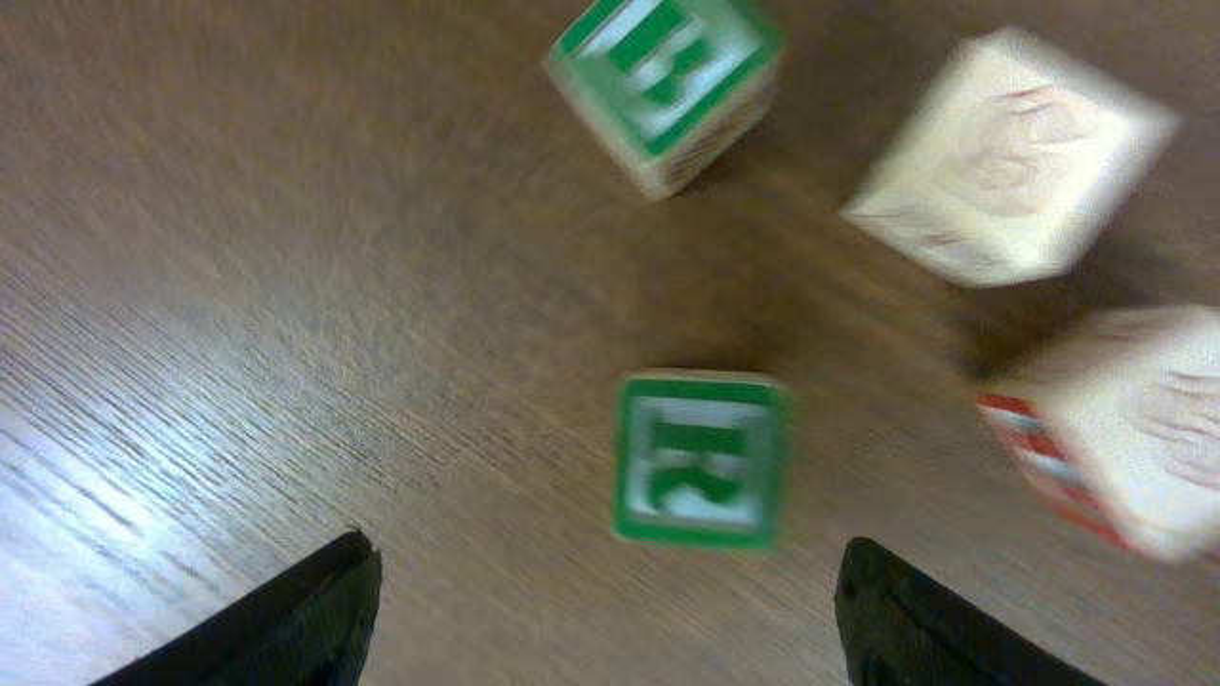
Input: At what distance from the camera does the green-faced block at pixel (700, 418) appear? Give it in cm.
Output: 10.9
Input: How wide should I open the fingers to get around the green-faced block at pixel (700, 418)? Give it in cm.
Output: 2.9
